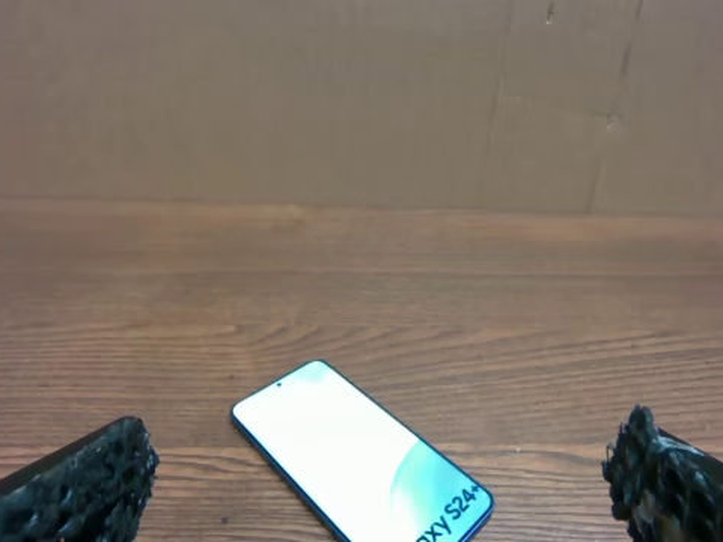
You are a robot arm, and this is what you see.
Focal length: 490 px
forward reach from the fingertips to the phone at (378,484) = 12 centimetres
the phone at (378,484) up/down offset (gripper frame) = 15 centimetres down
